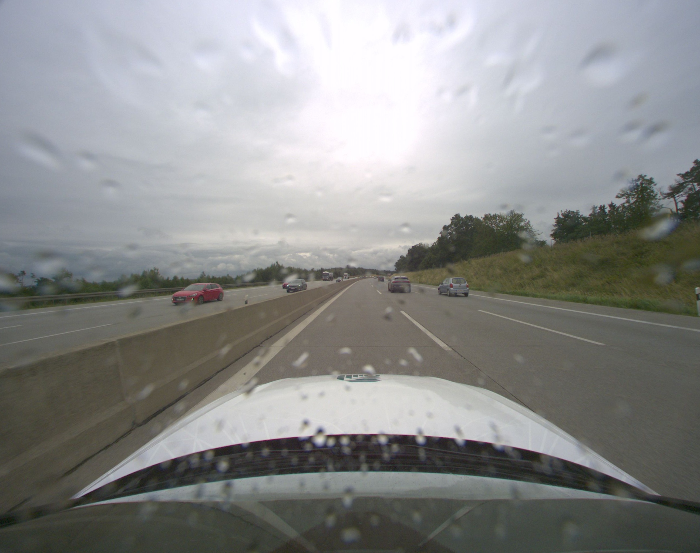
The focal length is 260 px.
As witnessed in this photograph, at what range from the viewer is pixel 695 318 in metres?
9.02

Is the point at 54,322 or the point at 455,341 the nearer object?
the point at 455,341

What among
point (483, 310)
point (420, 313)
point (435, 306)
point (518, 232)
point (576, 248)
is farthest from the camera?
point (518, 232)

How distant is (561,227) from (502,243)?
12048 millimetres

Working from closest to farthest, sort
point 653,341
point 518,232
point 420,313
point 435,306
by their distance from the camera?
point 653,341 → point 420,313 → point 435,306 → point 518,232

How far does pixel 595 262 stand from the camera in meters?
20.9

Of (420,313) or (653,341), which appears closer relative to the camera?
(653,341)

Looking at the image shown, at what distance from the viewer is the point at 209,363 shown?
4.05 metres

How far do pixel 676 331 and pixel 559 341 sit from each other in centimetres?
399

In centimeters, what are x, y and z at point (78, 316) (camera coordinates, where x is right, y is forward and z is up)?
(-1384, 1314, -206)

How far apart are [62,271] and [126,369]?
87.7 meters

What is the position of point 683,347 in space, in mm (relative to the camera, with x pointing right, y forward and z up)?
(6799, 5414, -1478)

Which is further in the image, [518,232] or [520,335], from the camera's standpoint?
[518,232]

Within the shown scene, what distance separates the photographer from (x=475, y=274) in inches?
1612

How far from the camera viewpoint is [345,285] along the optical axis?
38.7 metres

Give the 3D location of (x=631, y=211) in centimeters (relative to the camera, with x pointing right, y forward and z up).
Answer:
(4392, 4154, 989)

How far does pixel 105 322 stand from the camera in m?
11.2

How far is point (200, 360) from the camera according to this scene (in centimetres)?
393

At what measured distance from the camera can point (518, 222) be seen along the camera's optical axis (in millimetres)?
60783

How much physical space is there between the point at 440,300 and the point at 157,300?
75.5 feet

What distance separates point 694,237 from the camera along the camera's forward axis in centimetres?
1580

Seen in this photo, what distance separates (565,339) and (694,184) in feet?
207

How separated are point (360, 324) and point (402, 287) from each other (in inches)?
587
